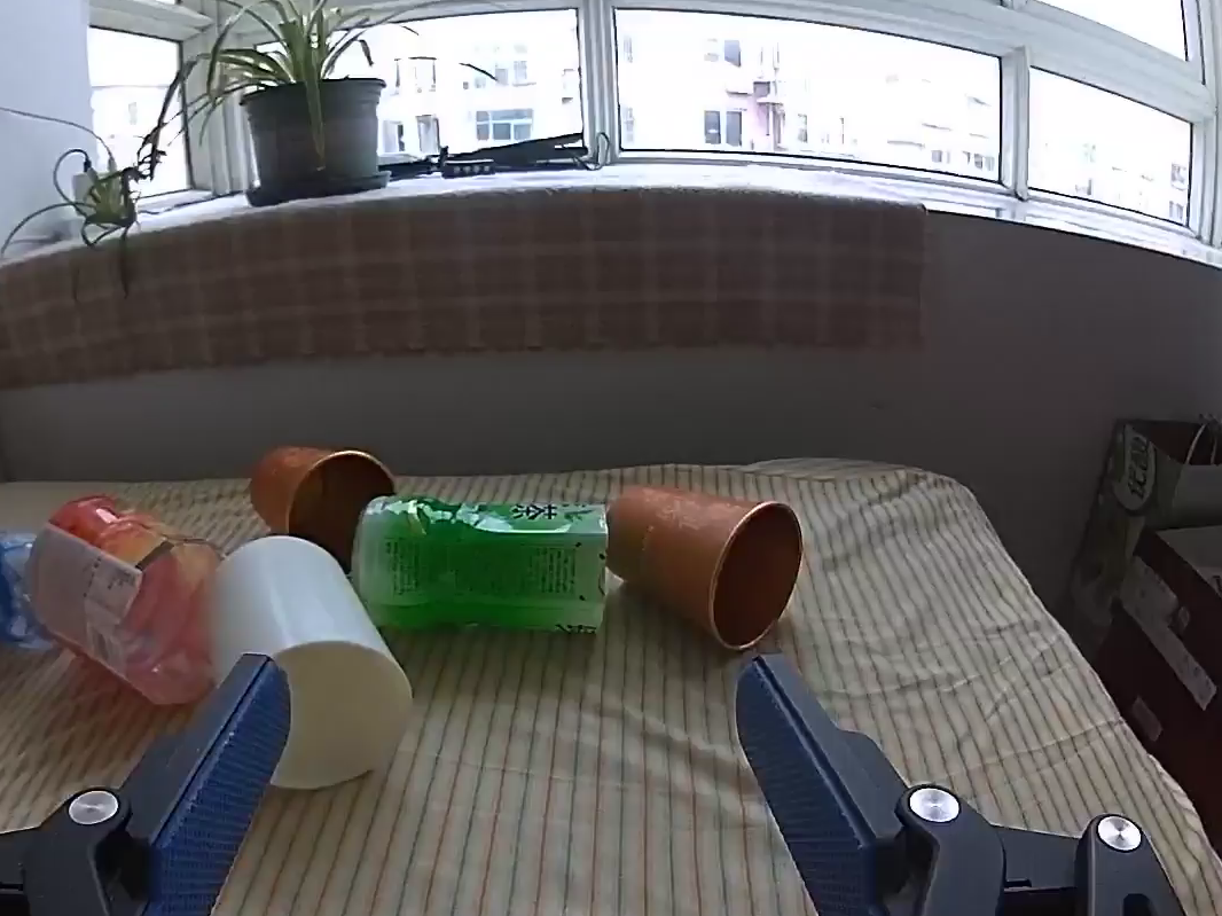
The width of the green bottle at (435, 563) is 0.06 meters.
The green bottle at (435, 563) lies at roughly 0.31 meters from the camera.
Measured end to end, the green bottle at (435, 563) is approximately 0.11 meters.
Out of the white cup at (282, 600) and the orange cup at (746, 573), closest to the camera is the white cup.
